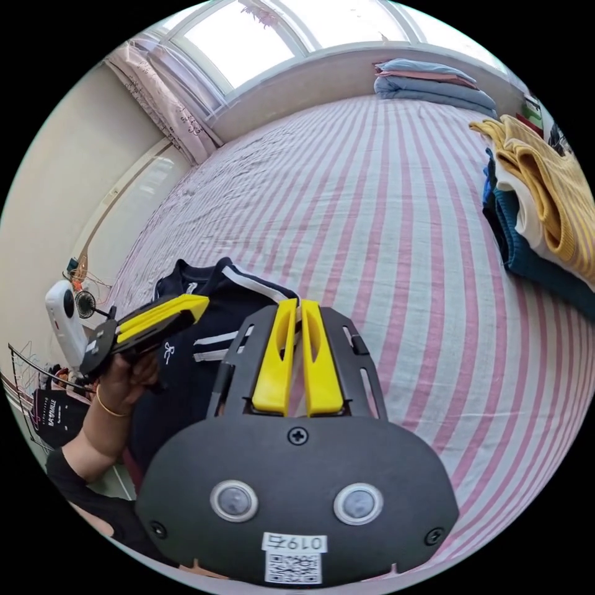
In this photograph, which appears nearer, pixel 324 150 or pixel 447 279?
pixel 447 279

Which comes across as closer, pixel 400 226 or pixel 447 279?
pixel 447 279

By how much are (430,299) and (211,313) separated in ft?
1.172

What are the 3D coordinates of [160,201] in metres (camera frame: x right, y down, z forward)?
(-1.703, -1.233, 1.506)

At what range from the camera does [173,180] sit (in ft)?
5.026

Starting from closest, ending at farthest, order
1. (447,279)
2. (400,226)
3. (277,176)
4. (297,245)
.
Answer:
1. (447,279)
2. (400,226)
3. (297,245)
4. (277,176)

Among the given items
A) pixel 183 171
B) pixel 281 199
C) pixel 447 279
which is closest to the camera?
pixel 447 279

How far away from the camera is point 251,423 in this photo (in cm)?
4.9

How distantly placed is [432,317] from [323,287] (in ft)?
0.476

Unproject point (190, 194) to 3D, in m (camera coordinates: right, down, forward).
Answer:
(-0.806, -0.793, 0.990)

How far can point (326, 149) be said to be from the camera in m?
0.415

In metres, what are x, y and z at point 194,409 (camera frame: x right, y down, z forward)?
(-0.192, 0.196, 0.249)

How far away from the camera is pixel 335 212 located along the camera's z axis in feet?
0.941

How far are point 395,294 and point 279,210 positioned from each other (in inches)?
12.18

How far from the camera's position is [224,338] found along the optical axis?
0.843 feet

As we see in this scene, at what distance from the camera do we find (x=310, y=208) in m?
0.321

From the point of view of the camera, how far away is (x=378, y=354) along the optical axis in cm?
17.7

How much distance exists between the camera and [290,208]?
350 millimetres

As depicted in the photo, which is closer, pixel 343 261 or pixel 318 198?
pixel 343 261

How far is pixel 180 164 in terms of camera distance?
4.992 ft

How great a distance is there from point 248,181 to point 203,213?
0.831 ft

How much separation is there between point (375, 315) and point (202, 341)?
289 millimetres

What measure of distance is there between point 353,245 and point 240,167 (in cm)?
80.8
